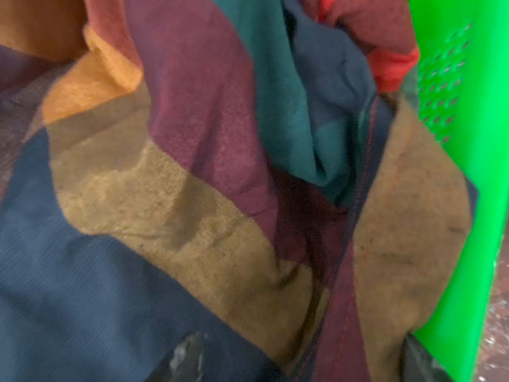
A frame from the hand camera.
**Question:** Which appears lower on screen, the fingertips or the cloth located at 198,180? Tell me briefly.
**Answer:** In the photo, the fingertips appear lower than the cloth located at 198,180.

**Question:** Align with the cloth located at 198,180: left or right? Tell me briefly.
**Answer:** My answer: left.

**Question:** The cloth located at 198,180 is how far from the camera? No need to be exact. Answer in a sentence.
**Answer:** That's 4 in.

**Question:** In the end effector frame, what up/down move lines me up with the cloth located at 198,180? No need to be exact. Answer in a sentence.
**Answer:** I'd say 2 in up.

